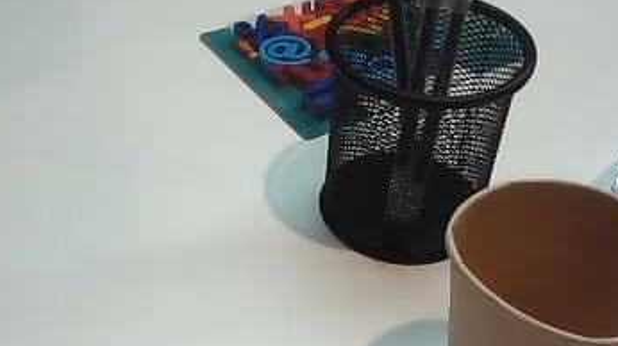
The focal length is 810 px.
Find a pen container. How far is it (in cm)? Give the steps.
Position in the image: (413, 154)
Opposite edges: (332, 124), (501, 136)
Size in the image = √((501 − 332)² + (136 − 124)²) = 169 px
Actual size ≈ 7.4 cm
Distance = focal length × actual size ÷ size in the image = 810 × 7.4 ÷ 169 = 35.5 cm
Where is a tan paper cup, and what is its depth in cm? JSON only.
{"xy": [567, 279], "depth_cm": 31.0}
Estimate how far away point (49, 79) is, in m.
0.49
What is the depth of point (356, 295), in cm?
37.3
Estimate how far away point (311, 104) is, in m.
0.47
